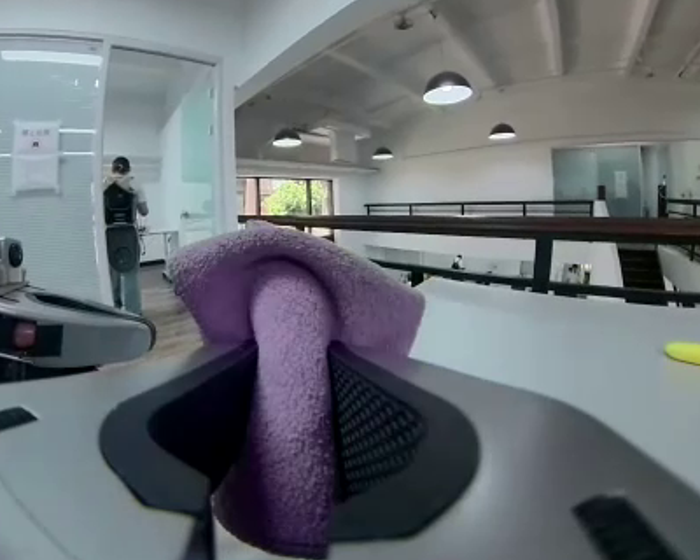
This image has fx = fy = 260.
Say whether the spot at 265,275 sits closer to the lens than the spot at 245,123 does. yes
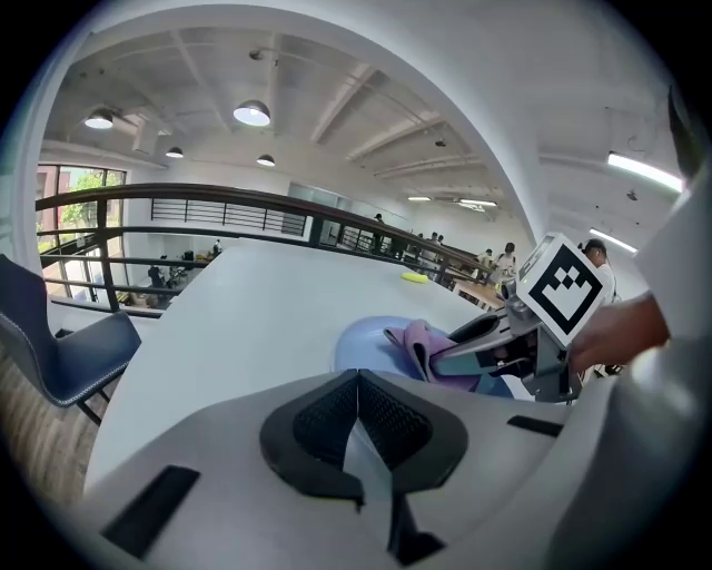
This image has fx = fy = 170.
Say whether the spot at 377,198 sits closer to the lens than the plate @ 363,334 does. no
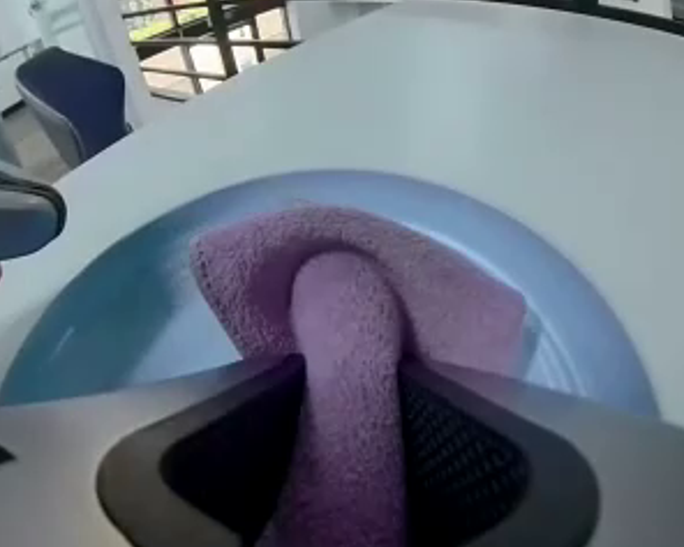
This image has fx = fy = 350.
Say whether the spot at 257,151 sits closer to the lens than the plate @ 588,331 does. no
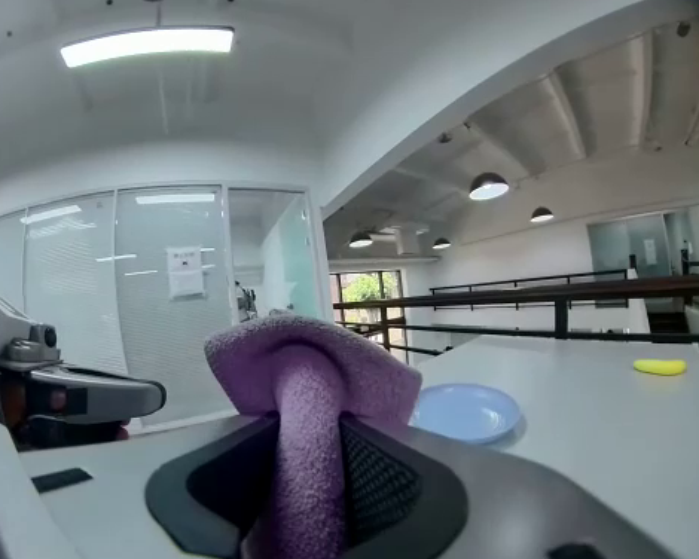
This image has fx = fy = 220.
Say whether the spot at 252,260 sits closer to the lens than the purple terry cloth @ 305,419 does. no
